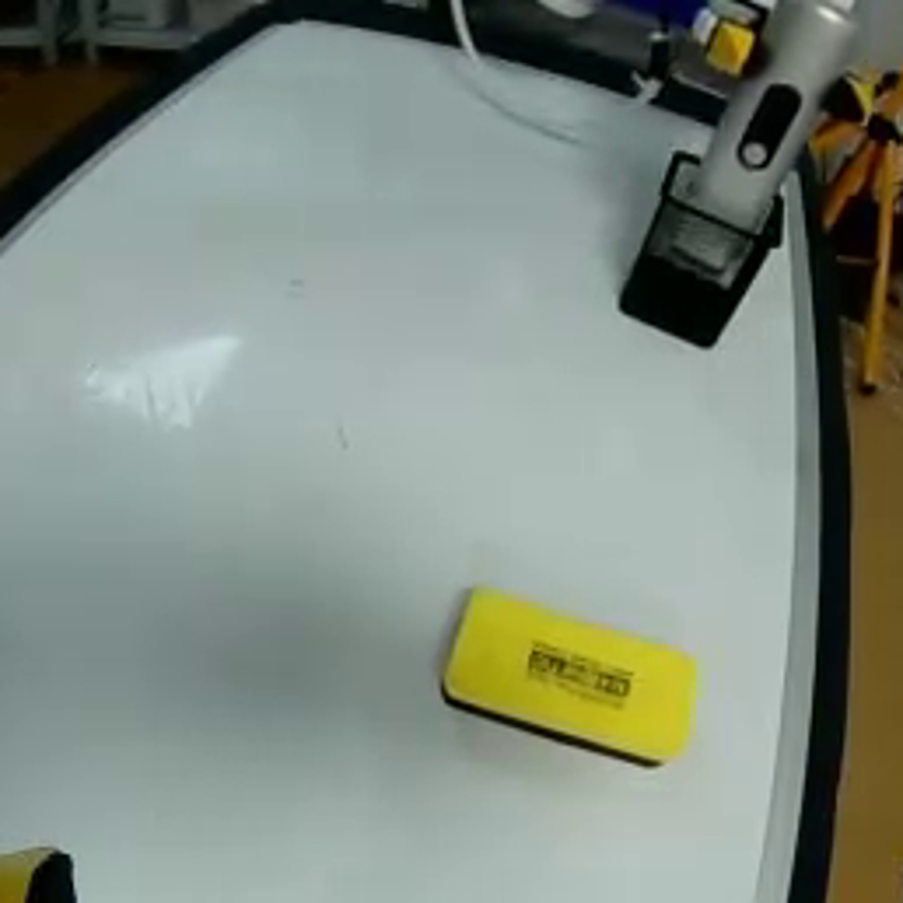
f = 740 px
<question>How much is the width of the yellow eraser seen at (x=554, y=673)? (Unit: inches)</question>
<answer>2.1 in.</answer>
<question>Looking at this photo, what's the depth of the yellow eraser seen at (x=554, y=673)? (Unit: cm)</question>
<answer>30.9 cm.</answer>
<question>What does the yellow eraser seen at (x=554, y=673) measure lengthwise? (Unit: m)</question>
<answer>0.106 m.</answer>
